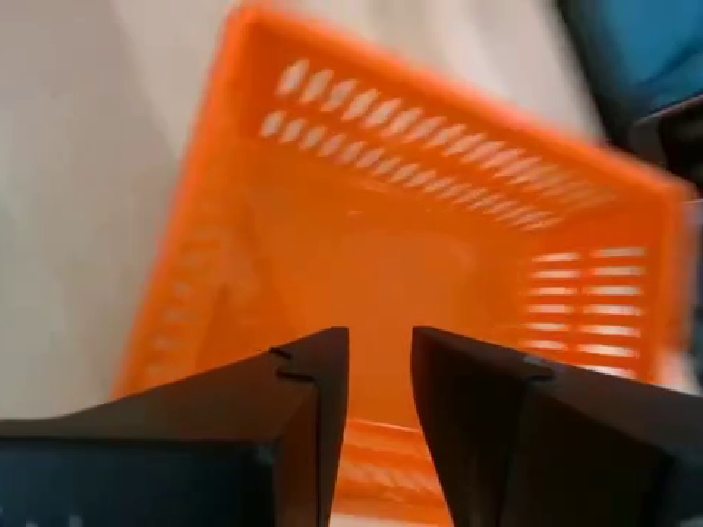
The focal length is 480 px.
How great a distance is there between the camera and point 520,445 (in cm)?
6.2

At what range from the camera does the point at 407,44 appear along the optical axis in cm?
24.0

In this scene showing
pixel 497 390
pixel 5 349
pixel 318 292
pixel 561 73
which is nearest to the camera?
pixel 497 390

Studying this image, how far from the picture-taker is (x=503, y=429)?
66mm

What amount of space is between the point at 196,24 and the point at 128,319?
12.1cm

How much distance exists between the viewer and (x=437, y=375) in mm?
88

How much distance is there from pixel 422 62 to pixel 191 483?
242 millimetres

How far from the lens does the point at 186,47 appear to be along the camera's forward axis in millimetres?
187

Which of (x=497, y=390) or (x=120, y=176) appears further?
(x=120, y=176)

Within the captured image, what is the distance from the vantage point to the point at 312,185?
205mm

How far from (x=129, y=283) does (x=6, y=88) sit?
81 millimetres

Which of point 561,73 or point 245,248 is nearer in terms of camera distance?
point 245,248

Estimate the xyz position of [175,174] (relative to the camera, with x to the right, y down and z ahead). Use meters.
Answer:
(-0.066, -0.033, 0.176)

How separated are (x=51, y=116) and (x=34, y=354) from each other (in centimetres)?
8.4

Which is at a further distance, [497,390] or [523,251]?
[523,251]

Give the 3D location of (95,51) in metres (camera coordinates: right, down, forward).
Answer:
(-0.096, -0.079, 0.174)

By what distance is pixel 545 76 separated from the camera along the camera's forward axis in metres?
0.274

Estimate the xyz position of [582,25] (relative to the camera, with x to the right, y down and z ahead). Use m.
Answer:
(0.141, -0.146, 0.295)

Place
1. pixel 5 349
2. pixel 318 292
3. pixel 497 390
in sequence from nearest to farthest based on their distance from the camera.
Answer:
pixel 497 390
pixel 5 349
pixel 318 292

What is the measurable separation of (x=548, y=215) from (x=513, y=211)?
0.054 feet

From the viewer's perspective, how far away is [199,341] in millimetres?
174

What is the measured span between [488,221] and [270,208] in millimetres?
111

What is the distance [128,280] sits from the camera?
0.163 metres
